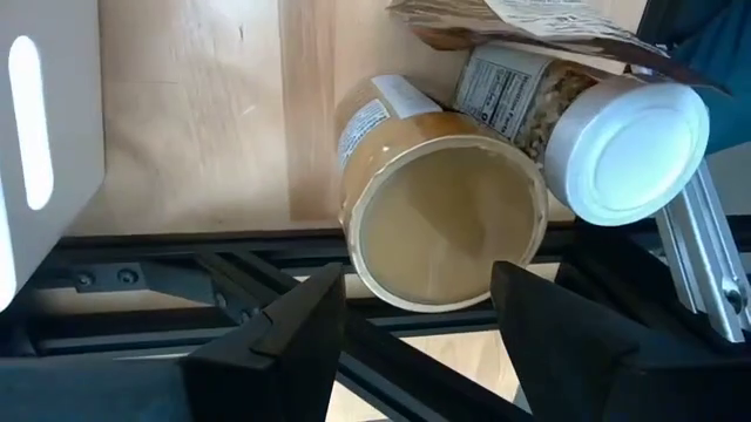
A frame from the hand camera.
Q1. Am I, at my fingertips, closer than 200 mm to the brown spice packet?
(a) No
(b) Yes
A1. b

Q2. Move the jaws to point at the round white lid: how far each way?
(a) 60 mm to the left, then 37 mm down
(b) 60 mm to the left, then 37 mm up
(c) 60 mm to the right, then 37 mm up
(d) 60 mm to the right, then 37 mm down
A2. c

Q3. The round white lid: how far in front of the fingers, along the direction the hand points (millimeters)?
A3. 11 mm.

